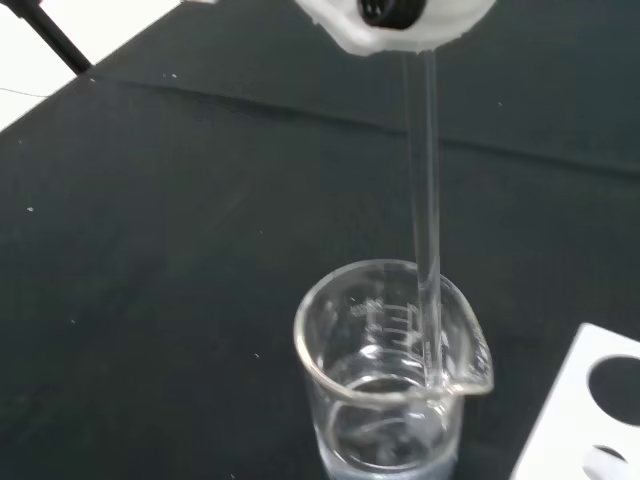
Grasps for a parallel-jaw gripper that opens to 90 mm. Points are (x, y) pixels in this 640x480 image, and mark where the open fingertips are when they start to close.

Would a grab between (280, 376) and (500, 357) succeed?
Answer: Yes

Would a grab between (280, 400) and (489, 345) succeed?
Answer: Yes

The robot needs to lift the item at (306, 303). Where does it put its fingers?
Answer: [[281, 370], [507, 368]]

